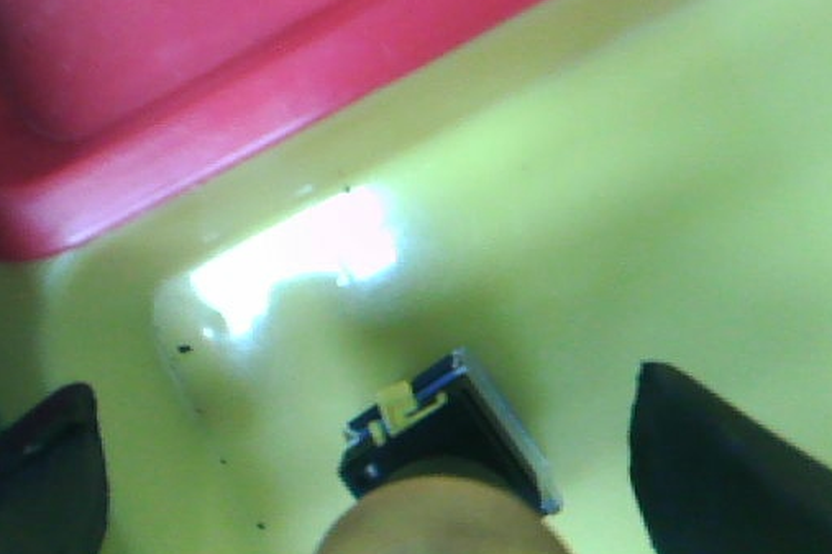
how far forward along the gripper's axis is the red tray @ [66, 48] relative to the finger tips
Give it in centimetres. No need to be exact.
9 centimetres
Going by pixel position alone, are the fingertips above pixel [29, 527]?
yes
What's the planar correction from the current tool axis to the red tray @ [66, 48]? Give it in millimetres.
69 millimetres left, 42 millimetres up
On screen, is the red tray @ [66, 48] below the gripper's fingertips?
no
